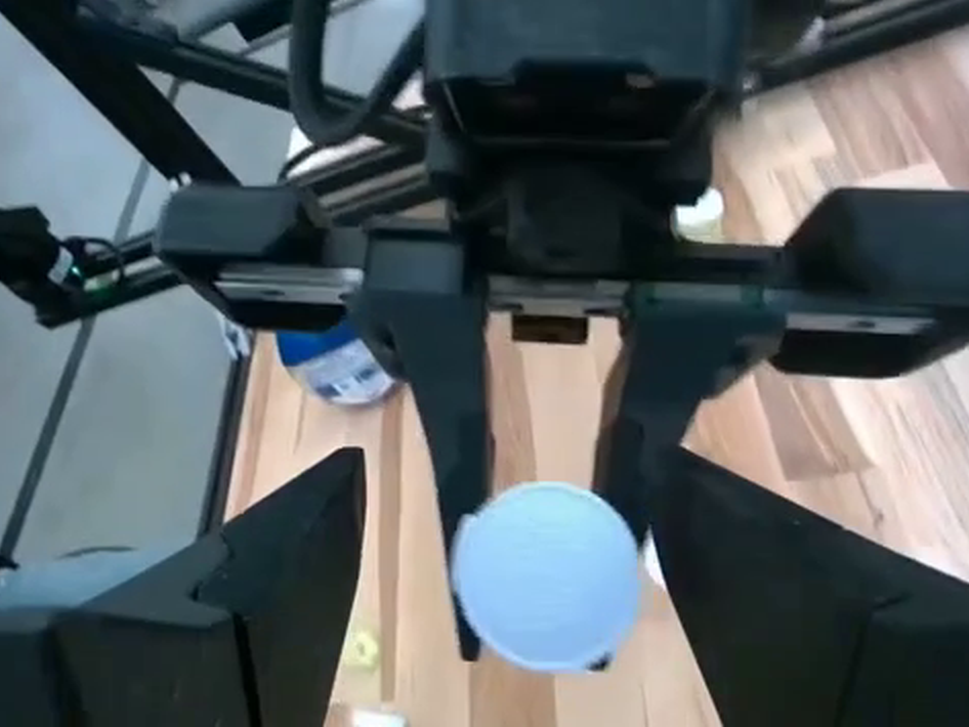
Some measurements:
Can I get the width of the white cap in centimeters?
2.7 cm
So how far away from us is the white cap in this picture?
A: 9.8 cm
B: 36.0 cm
C: 18.8 cm
A
